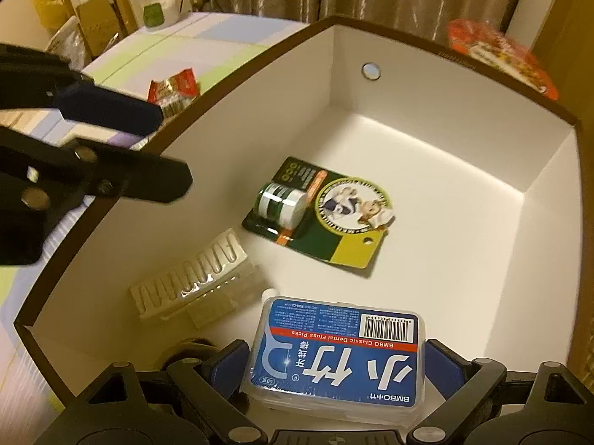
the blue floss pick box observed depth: 129 mm.
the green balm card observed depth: 260 mm.
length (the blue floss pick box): 75 mm.
